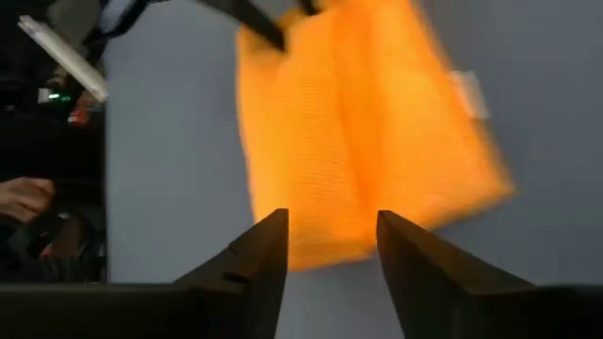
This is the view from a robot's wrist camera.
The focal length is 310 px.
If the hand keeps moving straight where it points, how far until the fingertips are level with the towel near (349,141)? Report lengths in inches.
2.4 inches.
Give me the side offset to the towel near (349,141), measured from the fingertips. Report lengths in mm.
Right 14 millimetres.
